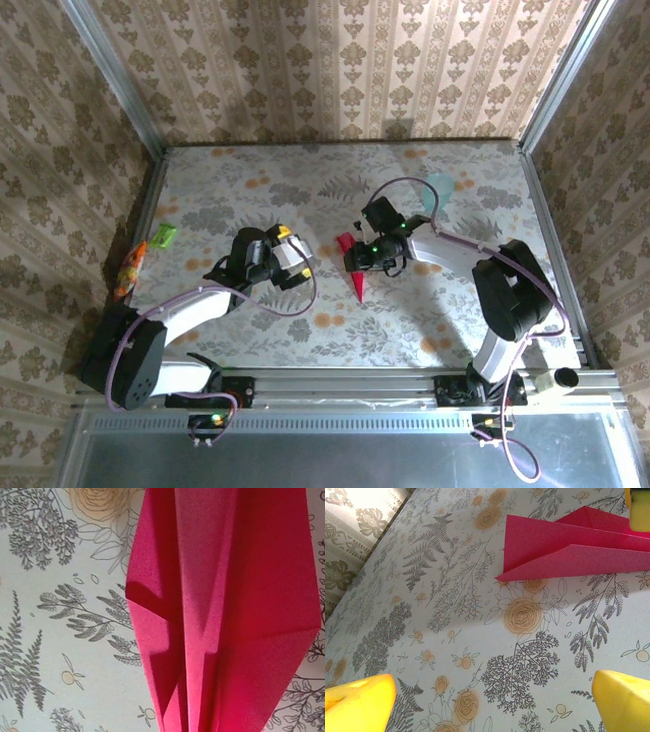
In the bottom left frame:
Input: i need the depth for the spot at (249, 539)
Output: 3.8 in
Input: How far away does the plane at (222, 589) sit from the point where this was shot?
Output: 4.0 in
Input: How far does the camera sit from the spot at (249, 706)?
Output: 4.0 in
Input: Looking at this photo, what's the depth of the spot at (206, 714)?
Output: 4.2 in
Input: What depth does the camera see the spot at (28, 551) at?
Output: 6.9 in
